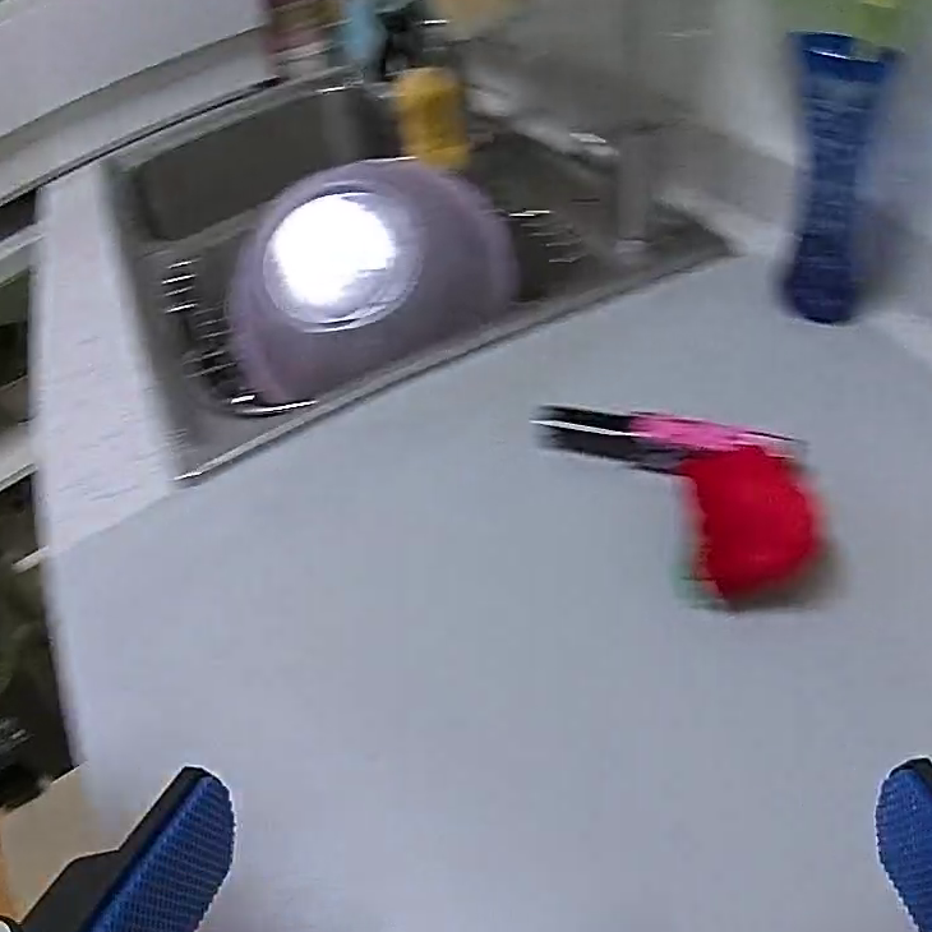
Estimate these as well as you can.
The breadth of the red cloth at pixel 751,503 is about 5.1cm.
